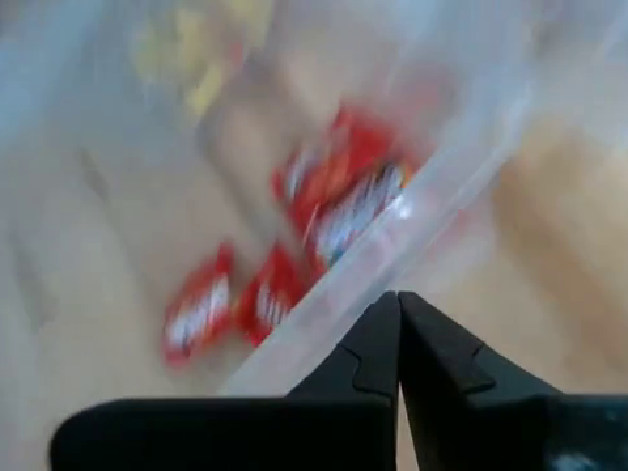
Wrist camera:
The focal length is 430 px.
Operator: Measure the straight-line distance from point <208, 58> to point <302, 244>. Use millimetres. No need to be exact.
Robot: 173 mm.
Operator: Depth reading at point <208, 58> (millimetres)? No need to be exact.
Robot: 343 mm.
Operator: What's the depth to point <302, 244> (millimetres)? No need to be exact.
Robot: 286 mm.
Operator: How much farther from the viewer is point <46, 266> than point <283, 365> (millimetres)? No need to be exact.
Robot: 95 mm.
